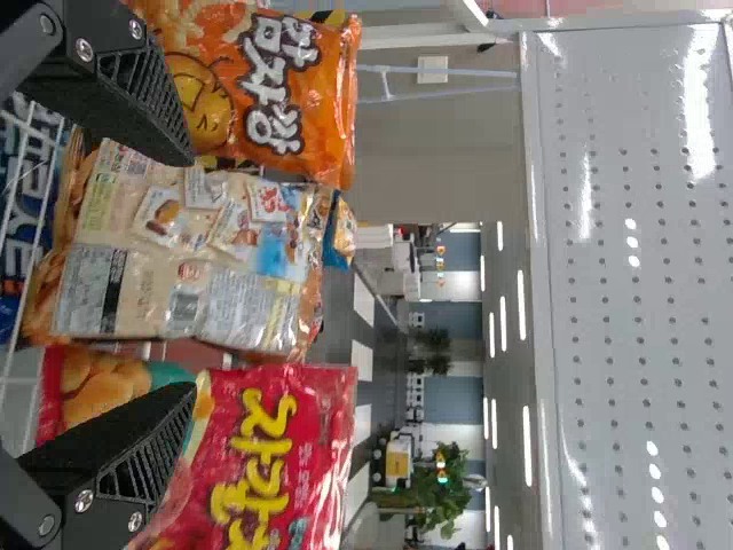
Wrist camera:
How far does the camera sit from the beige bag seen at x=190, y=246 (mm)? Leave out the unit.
318
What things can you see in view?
I can see snack bags, a wire rack, two black gripper fingers, a white perforated panel, green plants and ceiling lights.
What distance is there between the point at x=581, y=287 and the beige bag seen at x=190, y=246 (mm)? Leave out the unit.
304
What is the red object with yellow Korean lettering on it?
A bag of snacks
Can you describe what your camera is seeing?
Turned on its side, the view shows my black gripper fingers in front of a rack of colorful snack bags, with a white perforated panel on the right and a bright indoor space with plants in the background.
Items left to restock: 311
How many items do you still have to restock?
I still have 311 items to restock.
